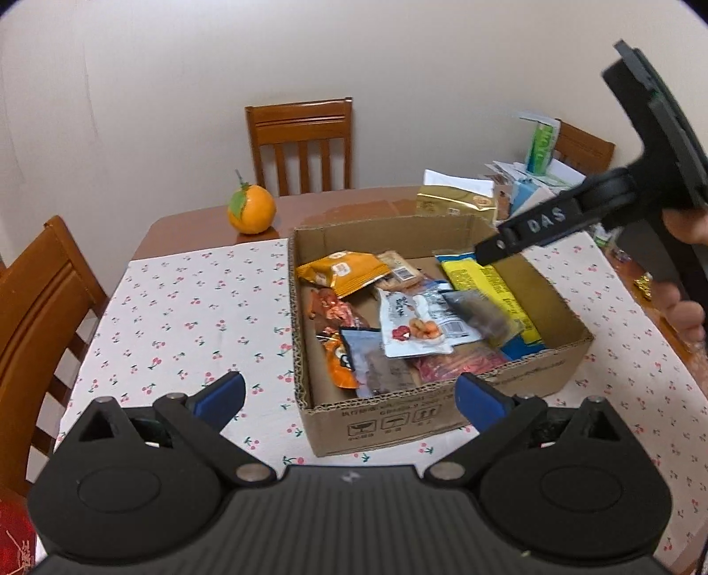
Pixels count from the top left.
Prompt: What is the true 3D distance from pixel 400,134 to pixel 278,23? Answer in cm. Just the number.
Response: 64.6

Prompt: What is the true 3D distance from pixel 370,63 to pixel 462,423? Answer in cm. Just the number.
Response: 120.4

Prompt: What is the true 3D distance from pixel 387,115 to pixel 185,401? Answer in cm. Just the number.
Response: 127.9

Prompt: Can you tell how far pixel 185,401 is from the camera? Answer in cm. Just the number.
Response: 9.2

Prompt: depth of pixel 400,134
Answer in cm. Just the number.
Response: 118.0

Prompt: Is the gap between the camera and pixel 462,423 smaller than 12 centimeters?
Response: No

